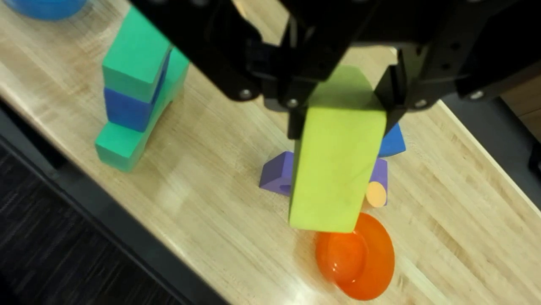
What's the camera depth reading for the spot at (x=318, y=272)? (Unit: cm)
37.4 centimetres.
